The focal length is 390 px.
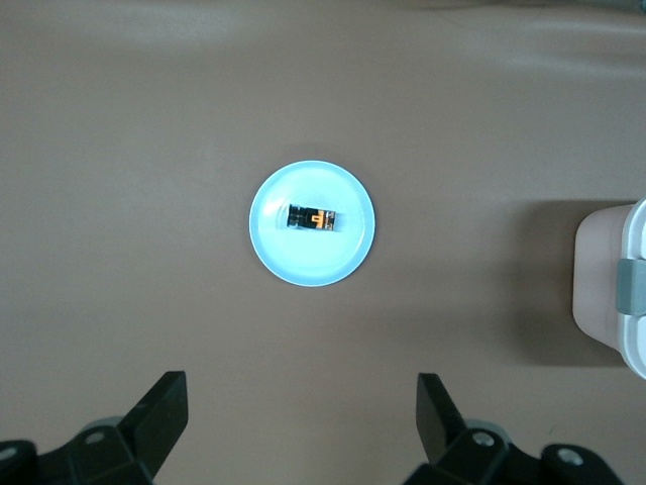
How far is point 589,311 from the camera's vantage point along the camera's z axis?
0.547 metres

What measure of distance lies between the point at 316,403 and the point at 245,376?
118 mm

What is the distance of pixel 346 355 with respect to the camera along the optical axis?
60.6 centimetres

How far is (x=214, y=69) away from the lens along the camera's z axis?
588 mm

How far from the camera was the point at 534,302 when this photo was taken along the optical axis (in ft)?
1.976

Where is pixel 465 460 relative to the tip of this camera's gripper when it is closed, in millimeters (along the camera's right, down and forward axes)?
(45, -9, -68)

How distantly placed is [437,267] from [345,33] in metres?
0.379

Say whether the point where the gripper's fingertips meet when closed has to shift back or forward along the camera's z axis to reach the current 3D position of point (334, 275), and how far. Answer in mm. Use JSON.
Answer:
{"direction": "forward", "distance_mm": 426}

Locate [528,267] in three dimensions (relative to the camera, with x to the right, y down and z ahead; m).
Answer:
(0.312, 0.032, 0.600)

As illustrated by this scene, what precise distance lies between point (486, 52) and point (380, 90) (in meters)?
0.170

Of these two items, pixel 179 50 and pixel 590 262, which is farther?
pixel 179 50

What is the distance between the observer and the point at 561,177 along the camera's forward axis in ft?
1.949

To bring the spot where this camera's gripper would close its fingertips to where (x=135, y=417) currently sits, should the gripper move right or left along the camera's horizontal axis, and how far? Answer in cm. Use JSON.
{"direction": "left", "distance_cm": 4.7}

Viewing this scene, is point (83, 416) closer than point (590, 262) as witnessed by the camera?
No

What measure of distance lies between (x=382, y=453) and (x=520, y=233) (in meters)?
0.404

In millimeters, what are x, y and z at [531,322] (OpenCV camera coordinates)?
(319, 118, 604)

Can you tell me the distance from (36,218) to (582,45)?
2.865 feet

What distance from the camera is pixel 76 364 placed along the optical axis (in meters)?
0.608

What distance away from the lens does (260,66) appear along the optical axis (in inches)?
23.12

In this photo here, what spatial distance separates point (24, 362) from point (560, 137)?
2.951 feet

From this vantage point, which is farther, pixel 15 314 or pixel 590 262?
pixel 15 314

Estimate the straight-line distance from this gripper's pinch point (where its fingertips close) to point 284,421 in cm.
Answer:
49.8

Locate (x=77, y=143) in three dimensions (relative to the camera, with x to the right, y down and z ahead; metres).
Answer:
(-0.381, -0.157, 0.593)

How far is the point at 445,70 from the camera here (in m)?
0.587

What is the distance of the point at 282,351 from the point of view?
60.6 cm
